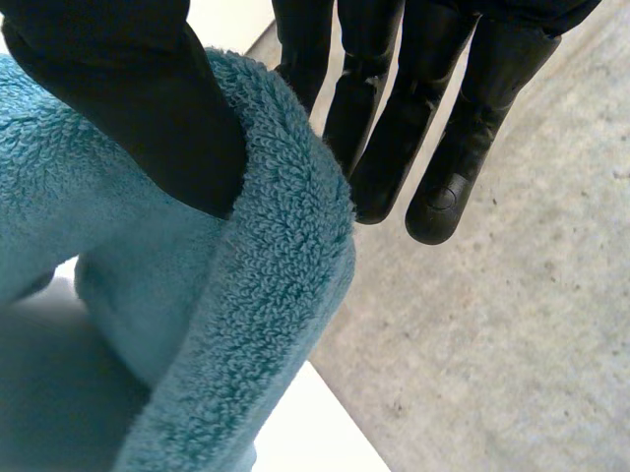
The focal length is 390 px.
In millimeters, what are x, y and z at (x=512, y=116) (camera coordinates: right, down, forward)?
(336, -195, 645)

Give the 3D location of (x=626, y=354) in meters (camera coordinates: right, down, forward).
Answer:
(0.428, 0.166, 0.522)

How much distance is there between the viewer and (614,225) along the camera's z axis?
556 millimetres

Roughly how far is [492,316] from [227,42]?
2.530 feet

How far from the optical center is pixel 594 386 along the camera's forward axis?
0.531 meters

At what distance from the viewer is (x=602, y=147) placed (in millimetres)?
581

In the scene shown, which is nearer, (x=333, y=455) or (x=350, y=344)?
(x=333, y=455)

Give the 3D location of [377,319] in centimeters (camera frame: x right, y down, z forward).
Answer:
(11.4, 15.0, 67.3)

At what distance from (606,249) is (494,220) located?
0.154m

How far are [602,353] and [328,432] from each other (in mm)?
406

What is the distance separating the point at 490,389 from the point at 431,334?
115mm

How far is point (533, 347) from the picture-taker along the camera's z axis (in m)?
0.569

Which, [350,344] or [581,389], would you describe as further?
[350,344]

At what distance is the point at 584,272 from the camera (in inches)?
22.07

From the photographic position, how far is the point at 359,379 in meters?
0.666

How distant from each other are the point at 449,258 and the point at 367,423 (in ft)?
1.010

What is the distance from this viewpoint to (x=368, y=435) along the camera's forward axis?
0.641 m

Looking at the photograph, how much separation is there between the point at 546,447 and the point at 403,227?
384 mm

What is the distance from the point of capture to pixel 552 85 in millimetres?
627

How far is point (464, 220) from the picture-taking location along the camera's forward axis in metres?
0.645
